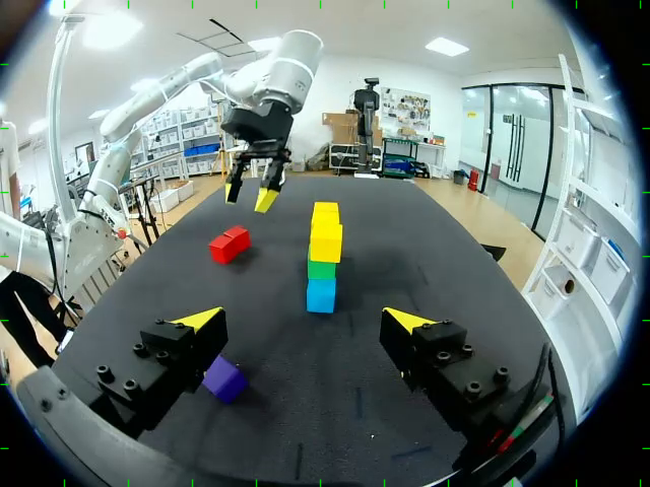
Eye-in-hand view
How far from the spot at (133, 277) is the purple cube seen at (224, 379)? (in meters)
0.3 meters
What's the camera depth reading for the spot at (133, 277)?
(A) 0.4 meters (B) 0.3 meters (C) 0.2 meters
(B) 0.3 meters
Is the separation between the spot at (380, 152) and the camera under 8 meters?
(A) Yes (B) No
(A) Yes
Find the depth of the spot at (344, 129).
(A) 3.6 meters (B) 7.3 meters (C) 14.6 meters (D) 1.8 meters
(A) 3.6 meters
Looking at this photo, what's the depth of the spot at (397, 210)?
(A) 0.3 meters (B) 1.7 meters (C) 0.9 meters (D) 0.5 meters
(D) 0.5 meters
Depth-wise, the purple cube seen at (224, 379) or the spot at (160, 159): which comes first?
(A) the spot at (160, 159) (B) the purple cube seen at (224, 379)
(B) the purple cube seen at (224, 379)
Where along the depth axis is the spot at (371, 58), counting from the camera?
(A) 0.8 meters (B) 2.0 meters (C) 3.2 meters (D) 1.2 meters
(C) 3.2 meters
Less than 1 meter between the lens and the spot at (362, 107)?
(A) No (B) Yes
(A) No
